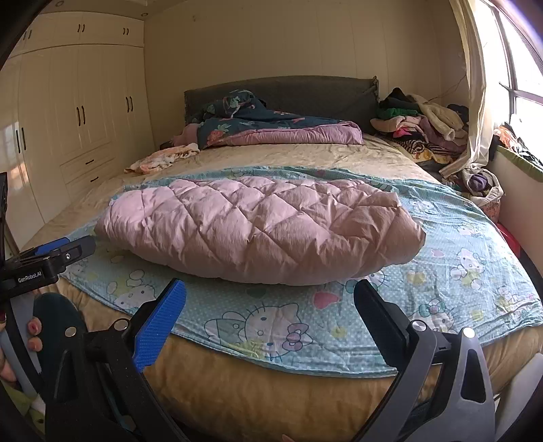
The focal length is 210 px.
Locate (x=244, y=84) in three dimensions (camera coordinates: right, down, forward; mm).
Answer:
(-277, -1521, 1912)

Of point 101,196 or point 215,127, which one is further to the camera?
point 215,127

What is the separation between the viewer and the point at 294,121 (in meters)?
1.40

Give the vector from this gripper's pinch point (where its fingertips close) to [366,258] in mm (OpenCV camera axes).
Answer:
(112, 5, 95)

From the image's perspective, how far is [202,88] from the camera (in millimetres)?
2027

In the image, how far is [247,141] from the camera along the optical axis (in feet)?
4.49

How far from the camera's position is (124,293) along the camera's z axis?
11.32 inches

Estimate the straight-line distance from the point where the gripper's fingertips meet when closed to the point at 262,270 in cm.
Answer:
13.0

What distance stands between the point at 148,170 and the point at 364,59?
2.41 meters

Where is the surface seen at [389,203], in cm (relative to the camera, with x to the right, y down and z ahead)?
(16.9, -2.8, 26.0)

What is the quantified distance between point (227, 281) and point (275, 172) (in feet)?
1.69

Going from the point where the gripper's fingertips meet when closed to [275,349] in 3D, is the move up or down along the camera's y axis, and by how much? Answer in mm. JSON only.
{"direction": "down", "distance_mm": 114}

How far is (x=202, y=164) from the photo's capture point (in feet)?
3.41

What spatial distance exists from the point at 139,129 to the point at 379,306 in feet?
10.19

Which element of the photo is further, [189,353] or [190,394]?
[189,353]

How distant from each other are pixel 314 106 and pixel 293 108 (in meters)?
0.22

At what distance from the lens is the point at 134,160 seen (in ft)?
7.33

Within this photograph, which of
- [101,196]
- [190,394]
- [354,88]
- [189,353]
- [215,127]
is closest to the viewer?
[190,394]

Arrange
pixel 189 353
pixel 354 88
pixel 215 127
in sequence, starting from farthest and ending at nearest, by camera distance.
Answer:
1. pixel 354 88
2. pixel 215 127
3. pixel 189 353

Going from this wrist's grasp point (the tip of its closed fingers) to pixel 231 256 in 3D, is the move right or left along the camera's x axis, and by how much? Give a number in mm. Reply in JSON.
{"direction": "left", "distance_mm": 51}

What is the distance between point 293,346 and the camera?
0.717 ft

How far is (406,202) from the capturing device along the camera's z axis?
1.673ft

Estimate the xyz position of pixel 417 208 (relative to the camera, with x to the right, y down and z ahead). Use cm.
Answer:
(41.1, -4.0, 47.5)

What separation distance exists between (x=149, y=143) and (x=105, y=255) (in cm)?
279.5

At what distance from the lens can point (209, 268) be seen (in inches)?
10.89

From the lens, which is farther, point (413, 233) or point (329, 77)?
point (329, 77)

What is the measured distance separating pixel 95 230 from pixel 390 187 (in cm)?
79.0
